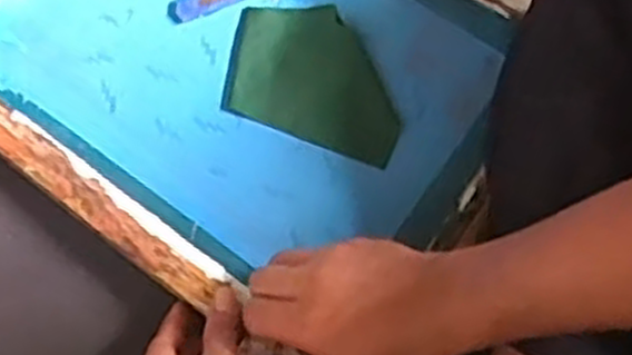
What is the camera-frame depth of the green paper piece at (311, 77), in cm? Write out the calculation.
Opposite edges: (229, 57), (402, 122)
Actual span parallel to the image plane ≈ 14.6 cm
Span in pixels = √((402 - 229)² + (122 - 57)²) = 185 px
Focal length ≈ 880 px
Depth = focal length · actual span / span in pixels = 880 · 14.6 / 185 = 69.4 cm
